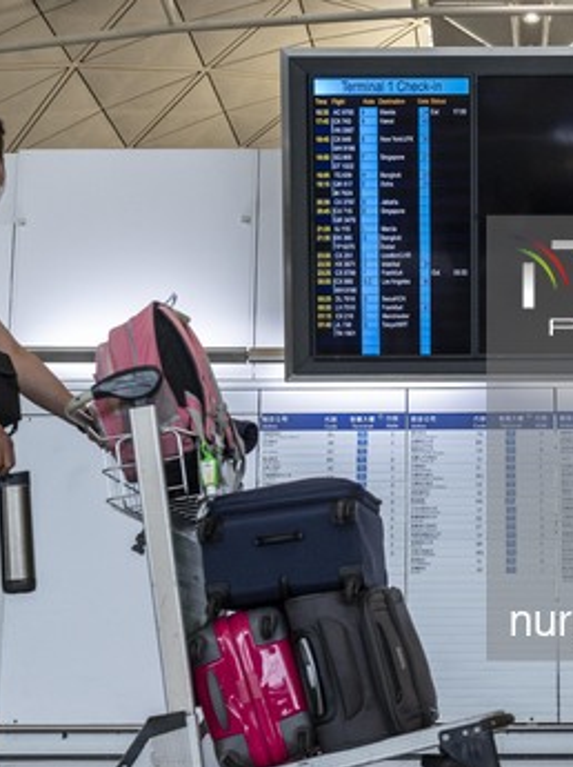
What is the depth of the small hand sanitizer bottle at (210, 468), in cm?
416.4
